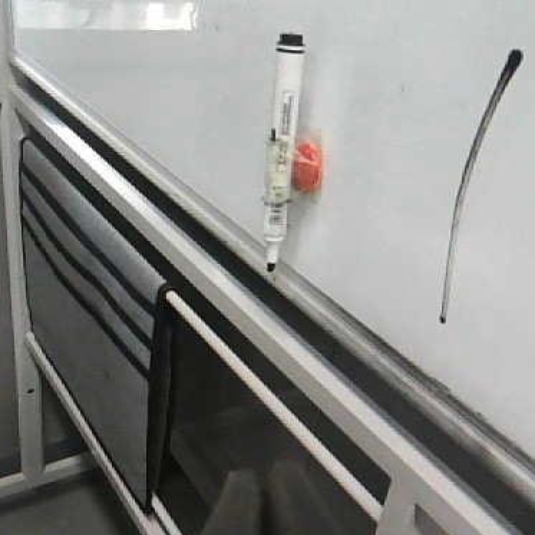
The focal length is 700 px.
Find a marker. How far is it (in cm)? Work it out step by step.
Position in the image: (290, 46)
Opposite edges: (269, 271), (292, 33)
Apparent size = √((292 − 269)² + (271 − 33)²) = 239 px
Actual size ≈ 13.7 cm
Distance = focal length × actual size ÷ apparent size = 700 × 13.7 ÷ 239 = 40.1 cm
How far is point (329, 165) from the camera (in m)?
0.406
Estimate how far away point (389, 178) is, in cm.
36.7
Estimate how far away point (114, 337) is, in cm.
76.6
